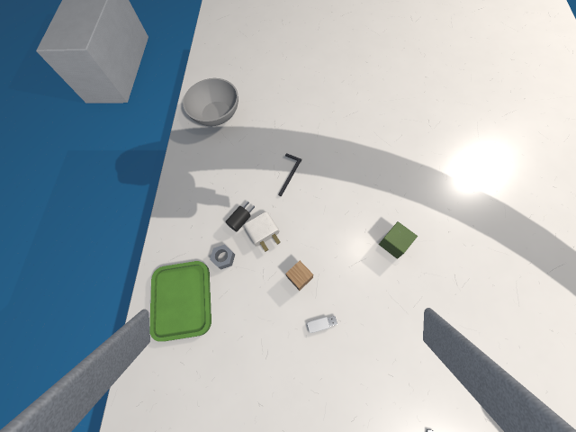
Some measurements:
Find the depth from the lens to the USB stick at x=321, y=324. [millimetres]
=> It's about 411 mm away.
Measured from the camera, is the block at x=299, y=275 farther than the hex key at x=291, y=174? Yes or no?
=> No.
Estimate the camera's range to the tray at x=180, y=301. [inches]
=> Maybe 17.3 in.
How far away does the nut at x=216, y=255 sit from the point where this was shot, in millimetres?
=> 455 mm.
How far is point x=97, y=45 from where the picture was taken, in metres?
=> Looks like 1.517 m.
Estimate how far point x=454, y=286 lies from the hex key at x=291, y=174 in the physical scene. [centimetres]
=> Straight line: 30.8 cm.
